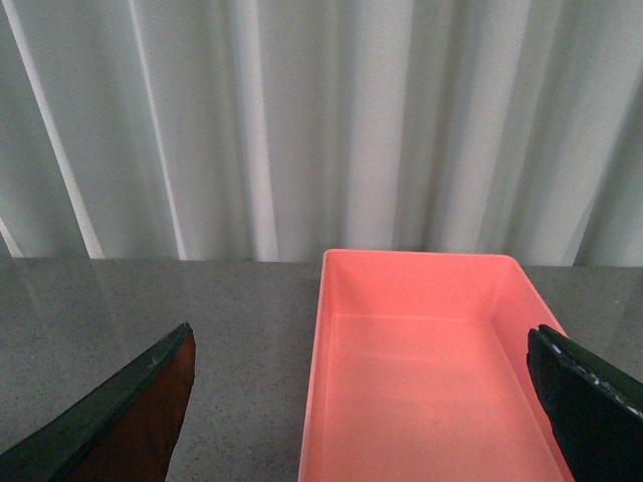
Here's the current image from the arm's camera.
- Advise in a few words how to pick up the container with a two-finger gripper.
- Pinch one wall at the rim.
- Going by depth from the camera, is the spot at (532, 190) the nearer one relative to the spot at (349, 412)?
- no
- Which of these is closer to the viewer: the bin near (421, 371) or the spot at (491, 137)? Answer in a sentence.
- The bin near (421, 371) is in front.
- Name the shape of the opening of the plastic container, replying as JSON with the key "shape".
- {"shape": "rounded rectangle"}
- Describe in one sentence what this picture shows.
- An empty coral-red plastic bin sits on a dark grey speckled surface in front of a pale grey curtain, with two dark gripper fingers reaching in from the sides.
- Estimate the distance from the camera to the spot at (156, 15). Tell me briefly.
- About 19.9 inches from the camera.
